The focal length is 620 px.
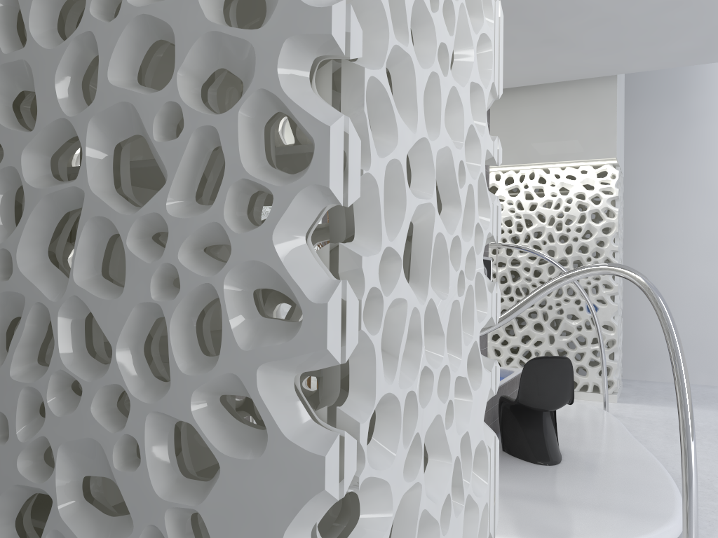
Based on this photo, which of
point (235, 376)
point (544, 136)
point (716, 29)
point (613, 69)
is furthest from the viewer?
point (544, 136)

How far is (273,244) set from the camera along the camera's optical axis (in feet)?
3.61

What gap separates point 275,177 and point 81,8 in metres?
0.77

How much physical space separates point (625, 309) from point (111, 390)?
10.0 meters

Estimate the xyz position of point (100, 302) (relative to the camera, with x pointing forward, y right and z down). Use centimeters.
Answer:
(128, -53, 7)

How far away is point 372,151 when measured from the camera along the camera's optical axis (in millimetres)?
1206

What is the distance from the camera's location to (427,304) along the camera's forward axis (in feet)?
4.90

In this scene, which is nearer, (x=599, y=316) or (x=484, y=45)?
(x=484, y=45)

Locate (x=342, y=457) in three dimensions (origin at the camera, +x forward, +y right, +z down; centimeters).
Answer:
(117, -3, 35)

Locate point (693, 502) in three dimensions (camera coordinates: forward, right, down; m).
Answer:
(2.60, 1.40, 0.98)

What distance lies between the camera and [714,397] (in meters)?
8.52

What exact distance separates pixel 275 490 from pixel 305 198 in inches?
20.2

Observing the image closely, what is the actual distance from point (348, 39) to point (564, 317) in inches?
305

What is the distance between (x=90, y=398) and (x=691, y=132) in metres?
10.5

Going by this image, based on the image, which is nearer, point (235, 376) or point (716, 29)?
point (235, 376)

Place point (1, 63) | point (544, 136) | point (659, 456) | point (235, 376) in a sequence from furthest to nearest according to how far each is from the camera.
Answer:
point (544, 136)
point (659, 456)
point (1, 63)
point (235, 376)

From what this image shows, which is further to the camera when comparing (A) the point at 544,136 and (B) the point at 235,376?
(A) the point at 544,136

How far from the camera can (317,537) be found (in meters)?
1.14

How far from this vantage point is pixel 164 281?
1.25 metres

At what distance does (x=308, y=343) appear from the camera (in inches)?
41.9

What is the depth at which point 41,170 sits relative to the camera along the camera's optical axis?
1419mm

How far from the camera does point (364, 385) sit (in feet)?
4.03

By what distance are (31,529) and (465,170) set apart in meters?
1.45
